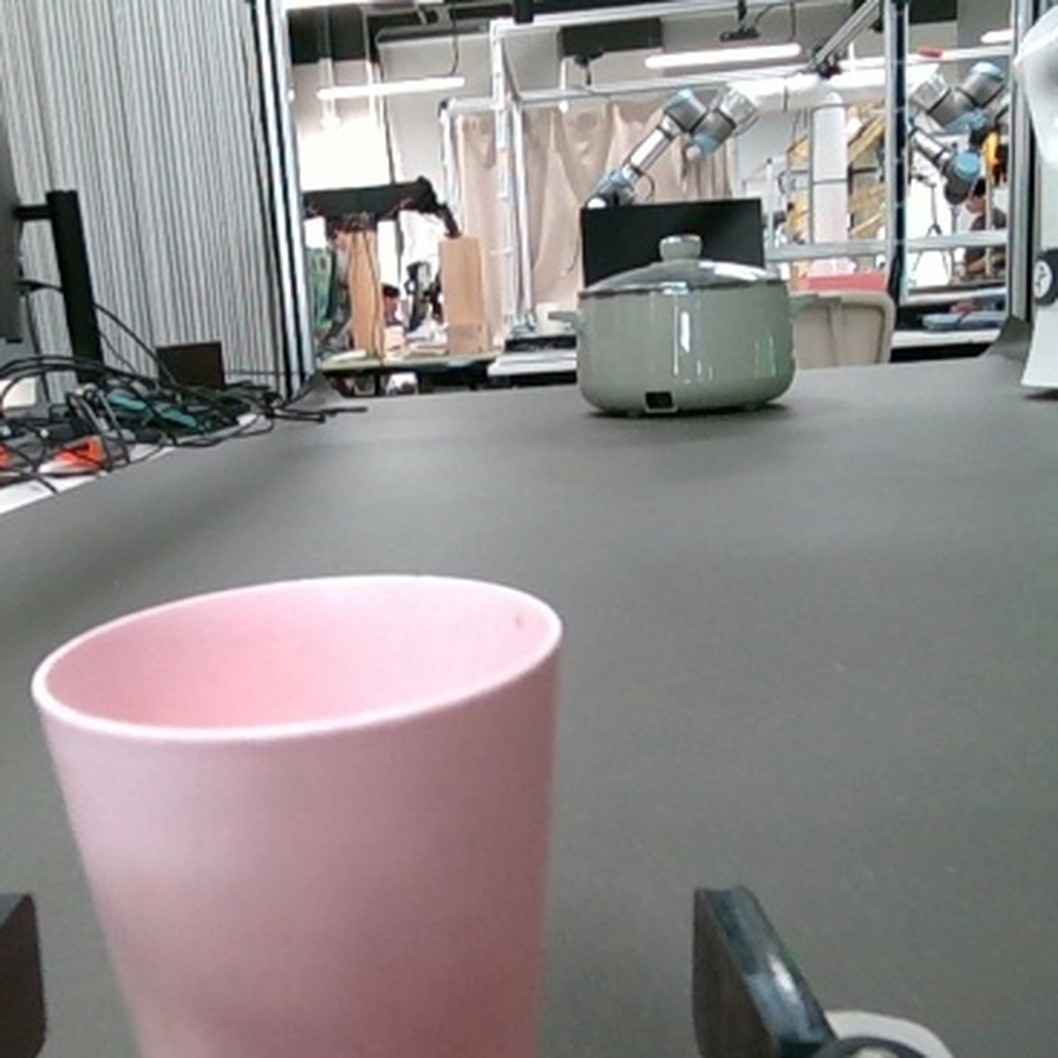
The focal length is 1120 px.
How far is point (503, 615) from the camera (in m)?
0.180
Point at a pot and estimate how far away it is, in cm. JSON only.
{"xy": [687, 332], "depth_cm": 118.5}
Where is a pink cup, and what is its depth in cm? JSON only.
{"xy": [304, 765], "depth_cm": 12.7}
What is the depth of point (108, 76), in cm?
298.3
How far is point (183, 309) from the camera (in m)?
3.068
